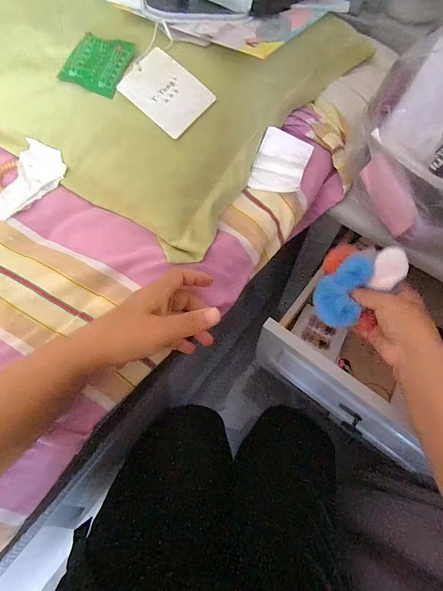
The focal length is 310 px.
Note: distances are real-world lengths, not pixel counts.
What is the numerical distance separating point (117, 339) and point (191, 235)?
6.06 inches

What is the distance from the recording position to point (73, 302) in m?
0.320

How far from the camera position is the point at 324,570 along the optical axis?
44.4cm

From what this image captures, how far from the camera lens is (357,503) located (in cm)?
46.9

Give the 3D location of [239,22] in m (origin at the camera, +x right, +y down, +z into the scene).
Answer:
(0.020, -0.313, 0.353)

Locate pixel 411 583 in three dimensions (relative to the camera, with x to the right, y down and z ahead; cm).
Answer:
(23.9, 36.1, 38.6)

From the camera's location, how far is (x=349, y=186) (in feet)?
1.384

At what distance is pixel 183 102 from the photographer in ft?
1.085

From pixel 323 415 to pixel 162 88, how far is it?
1.778 ft

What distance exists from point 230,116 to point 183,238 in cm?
14.5

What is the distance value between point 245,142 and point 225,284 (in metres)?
0.168

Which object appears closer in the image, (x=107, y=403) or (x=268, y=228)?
(x=107, y=403)

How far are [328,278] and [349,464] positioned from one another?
0.324 meters

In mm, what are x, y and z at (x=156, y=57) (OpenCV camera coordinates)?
(-72, -263, 341)

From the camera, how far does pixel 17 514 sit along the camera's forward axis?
10.87 inches

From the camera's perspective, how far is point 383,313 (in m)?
0.348

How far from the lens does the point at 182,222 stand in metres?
0.345

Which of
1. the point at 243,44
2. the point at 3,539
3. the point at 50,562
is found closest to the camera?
the point at 3,539

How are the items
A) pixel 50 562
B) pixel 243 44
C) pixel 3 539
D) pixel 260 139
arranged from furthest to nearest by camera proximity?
pixel 50 562, pixel 260 139, pixel 243 44, pixel 3 539

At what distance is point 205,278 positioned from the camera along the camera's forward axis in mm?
320

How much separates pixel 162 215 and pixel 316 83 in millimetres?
310

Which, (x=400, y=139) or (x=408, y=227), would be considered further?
(x=408, y=227)

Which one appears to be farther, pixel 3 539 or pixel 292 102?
pixel 292 102
